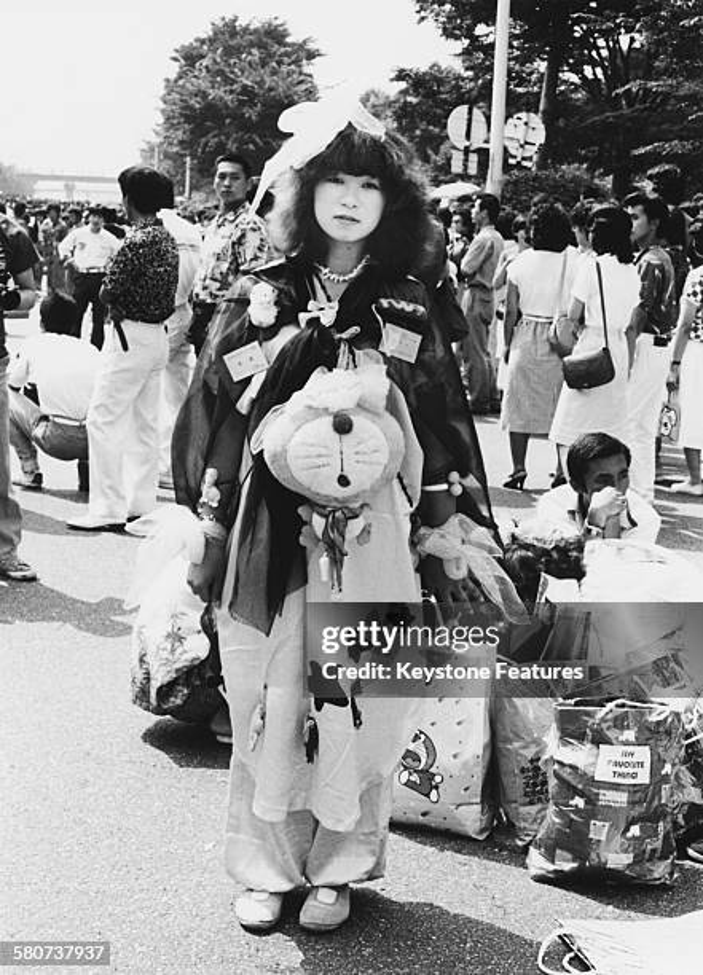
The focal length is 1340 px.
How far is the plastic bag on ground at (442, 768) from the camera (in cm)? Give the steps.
Endpoints: (446, 697), (446, 832)
True span: about 35.9 cm
Apparent span = 832 - 697 = 135 px
Depth = focal length * true span / apparent span = 1340 * 35.9 / 135 = 356.3 cm
